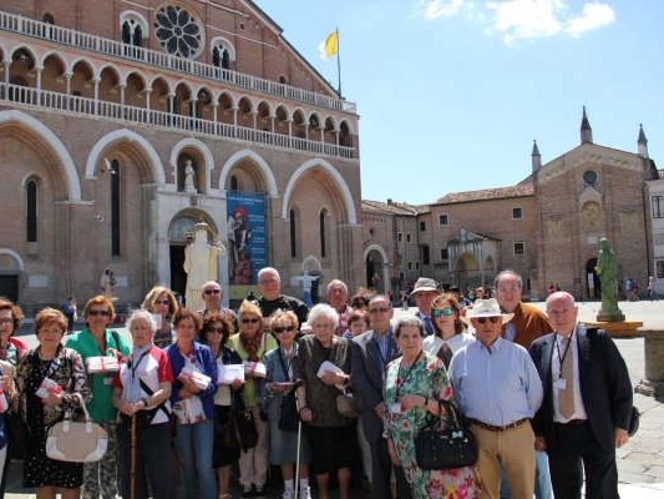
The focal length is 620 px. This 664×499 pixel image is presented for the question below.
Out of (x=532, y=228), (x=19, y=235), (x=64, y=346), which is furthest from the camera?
(x=532, y=228)

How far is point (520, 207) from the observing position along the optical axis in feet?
147

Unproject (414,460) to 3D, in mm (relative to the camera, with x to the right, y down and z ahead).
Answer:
(555, 1426, 4185)

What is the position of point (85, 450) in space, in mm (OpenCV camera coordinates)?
(-1787, 1457, 4436)

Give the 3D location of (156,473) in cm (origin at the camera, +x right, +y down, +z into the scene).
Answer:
(-137, 175, 479)

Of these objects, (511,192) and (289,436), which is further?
(511,192)

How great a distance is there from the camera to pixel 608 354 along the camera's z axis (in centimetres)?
415

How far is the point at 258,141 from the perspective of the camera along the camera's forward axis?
2873cm

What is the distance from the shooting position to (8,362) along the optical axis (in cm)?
468

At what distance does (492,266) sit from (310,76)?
2012 centimetres

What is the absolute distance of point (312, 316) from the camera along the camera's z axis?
17.4 ft

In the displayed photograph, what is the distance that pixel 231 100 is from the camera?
28.1 meters

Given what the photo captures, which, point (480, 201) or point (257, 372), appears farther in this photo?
point (480, 201)

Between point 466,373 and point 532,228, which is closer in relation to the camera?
point 466,373

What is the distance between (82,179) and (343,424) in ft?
66.6

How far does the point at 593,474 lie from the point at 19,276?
21745 mm

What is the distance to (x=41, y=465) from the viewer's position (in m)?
4.53

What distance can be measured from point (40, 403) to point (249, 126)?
26.2 metres

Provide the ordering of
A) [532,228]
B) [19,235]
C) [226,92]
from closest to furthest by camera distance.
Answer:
1. [19,235]
2. [226,92]
3. [532,228]

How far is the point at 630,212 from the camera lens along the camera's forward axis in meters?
38.9

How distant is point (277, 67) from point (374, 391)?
29.1 metres

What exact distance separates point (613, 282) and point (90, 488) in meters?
13.3

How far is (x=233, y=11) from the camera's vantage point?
30.1 m
